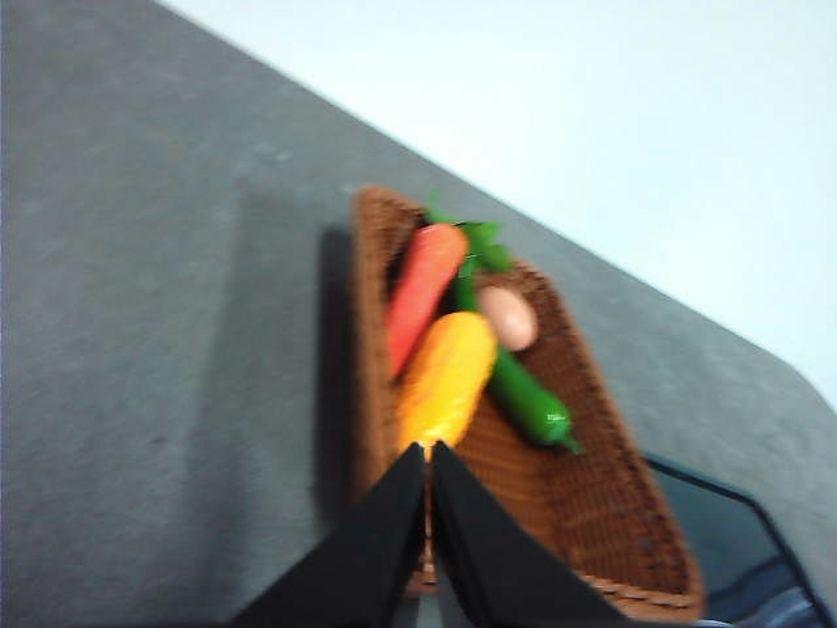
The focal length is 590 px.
[INFO] the pale egg distance along gripper axis (mm): 321
[INFO] which closer to hand, the green pepper or the corn: corn
[INFO] Image vertical correction to aim the fingers at the basket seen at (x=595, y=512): down
[INFO] the basket offset left or right of the jaws (mm): right 100
